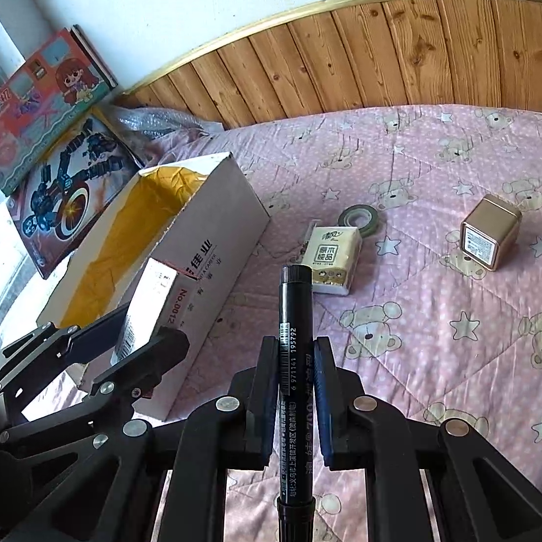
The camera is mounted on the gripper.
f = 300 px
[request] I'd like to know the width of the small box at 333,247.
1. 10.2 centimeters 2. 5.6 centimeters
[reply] 2
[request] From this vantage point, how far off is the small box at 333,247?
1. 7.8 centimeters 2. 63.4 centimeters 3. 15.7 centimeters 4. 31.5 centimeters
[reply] 4
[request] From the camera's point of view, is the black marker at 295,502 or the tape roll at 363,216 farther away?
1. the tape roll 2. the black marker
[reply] 1
